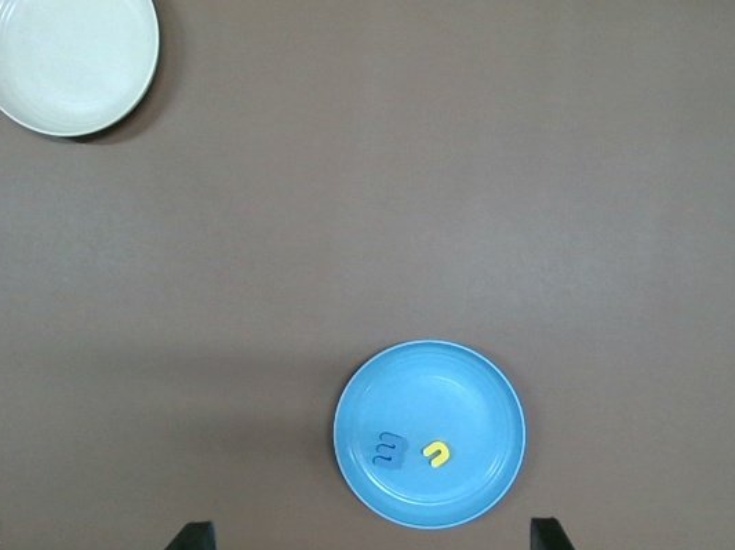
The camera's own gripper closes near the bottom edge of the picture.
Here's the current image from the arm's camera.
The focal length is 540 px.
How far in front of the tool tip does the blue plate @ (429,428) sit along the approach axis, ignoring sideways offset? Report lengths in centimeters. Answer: 39.3
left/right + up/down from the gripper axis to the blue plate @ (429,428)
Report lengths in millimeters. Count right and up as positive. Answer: (35, -86)
